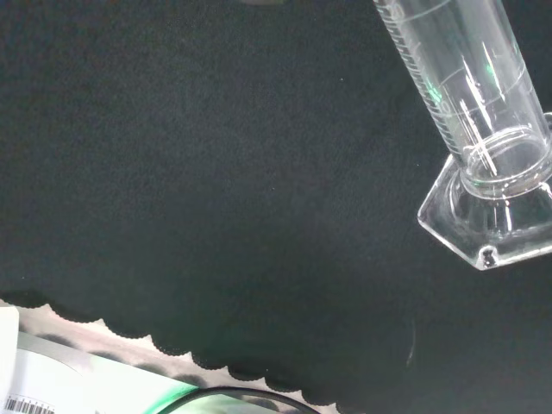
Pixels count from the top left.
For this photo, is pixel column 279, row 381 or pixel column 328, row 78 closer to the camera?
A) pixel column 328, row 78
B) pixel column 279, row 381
A) pixel column 328, row 78
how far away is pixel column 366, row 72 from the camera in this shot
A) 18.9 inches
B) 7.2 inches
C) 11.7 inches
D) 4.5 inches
C) 11.7 inches
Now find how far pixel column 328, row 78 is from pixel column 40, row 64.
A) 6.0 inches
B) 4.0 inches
A) 6.0 inches
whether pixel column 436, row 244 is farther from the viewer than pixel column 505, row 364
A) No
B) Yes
A) No
